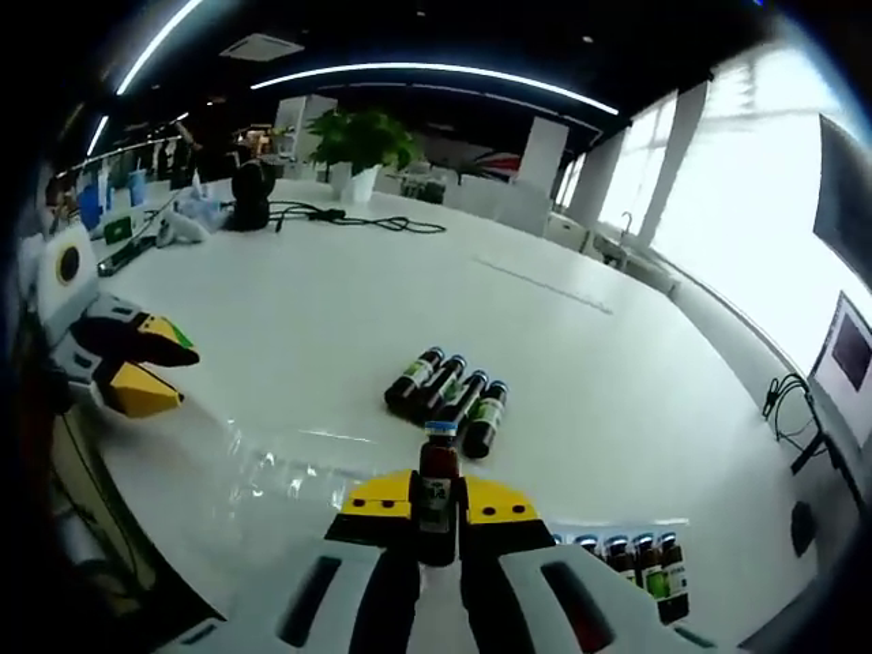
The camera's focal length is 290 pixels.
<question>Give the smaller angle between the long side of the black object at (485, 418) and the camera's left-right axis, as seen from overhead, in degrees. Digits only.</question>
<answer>65</answer>
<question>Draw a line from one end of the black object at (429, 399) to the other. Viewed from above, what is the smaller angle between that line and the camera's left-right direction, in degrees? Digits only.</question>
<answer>59</answer>
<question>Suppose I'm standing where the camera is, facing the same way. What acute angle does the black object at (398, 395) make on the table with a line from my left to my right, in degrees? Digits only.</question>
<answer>61</answer>
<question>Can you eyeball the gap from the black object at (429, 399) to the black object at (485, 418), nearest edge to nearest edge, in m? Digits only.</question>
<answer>0.018</answer>
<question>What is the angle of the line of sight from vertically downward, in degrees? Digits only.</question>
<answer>59</answer>
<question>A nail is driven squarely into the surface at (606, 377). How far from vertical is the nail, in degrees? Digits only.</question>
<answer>0</answer>
